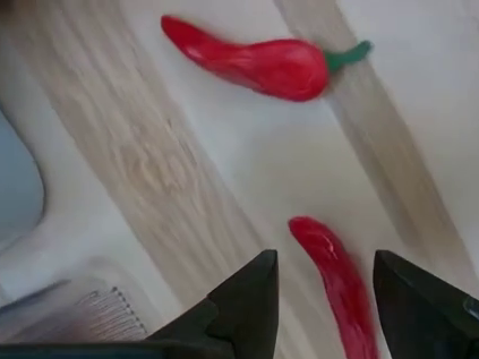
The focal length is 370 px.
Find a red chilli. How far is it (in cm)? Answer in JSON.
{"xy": [319, 241], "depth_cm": 11.7}
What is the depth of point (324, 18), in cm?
10.1
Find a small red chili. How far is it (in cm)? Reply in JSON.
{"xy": [282, 67], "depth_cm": 9.8}
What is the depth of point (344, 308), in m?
0.122
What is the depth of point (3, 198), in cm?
12.9
